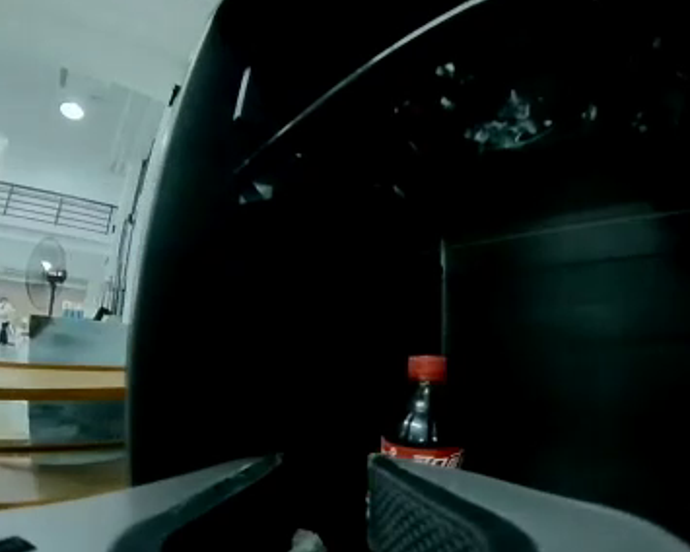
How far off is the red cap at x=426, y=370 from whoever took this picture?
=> Approx. 202 millimetres.
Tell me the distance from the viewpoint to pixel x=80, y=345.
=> Approx. 595 millimetres.
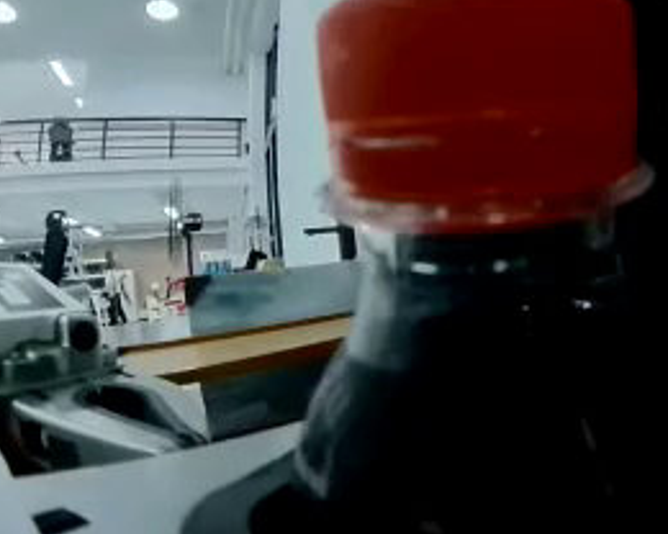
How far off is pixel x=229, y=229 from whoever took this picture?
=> Approx. 6910 millimetres.
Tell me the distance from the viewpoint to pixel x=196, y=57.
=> Approx. 6675 millimetres.
